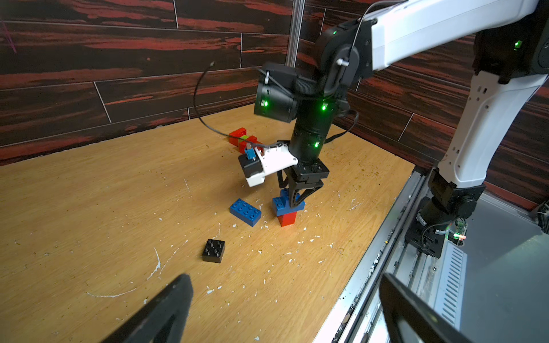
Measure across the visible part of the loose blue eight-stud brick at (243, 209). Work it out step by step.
Physical span ~ 6.6 cm
Edges: (233, 203), (258, 220)
Apparent span = sqrt((258 - 233)**2 + (220 - 203)**2) = 30 px
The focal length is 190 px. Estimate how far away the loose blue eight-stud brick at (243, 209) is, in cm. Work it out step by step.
Depth = focal length * physical span / apparent span = 190 * 6.6 / 30 = 41.8 cm
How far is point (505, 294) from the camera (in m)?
0.376
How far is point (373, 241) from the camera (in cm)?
43.2
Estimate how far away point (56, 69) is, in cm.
41.8
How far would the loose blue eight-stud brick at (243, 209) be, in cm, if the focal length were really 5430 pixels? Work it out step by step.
Depth = focal length * physical span / apparent span = 5430 * 6.6 / 30 = 1194.6 cm
